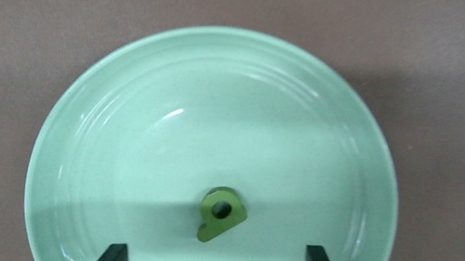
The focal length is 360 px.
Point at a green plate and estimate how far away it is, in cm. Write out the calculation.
Location: (189, 111)
Edge pixels: (26, 189), (395, 189)
Apparent span = 395 - 26 = 369 px
Actual span ≈ 19.5 cm
Depth = focal length · actual span / apparent span = 360 · 19.5 / 369 = 19.0 cm
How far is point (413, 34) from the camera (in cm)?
20.6
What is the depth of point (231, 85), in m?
0.203
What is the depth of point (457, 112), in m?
0.214
